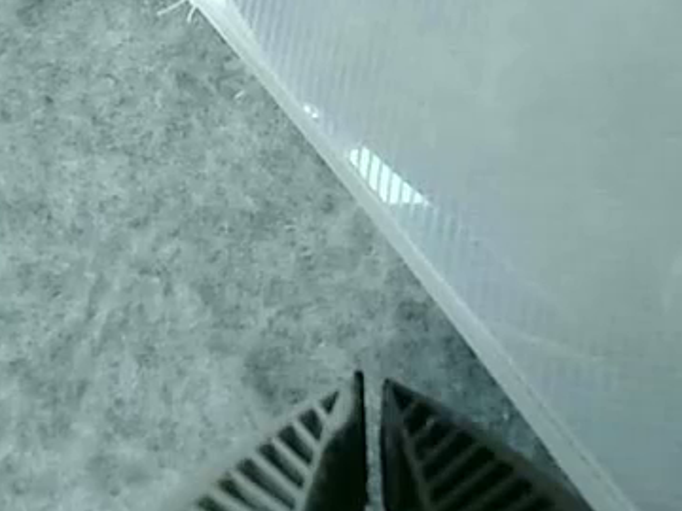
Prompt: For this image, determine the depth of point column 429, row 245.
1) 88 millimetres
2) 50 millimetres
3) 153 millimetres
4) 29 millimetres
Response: 3)

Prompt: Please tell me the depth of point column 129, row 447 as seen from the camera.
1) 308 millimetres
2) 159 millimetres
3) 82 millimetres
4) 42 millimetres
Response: 2)

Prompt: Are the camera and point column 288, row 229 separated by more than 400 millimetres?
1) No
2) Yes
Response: 1)

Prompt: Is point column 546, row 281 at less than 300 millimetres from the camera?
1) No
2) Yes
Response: 2)

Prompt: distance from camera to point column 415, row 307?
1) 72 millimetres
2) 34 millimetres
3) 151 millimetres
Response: 3)

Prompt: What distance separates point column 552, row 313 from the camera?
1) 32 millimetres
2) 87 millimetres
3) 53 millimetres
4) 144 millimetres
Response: 4)

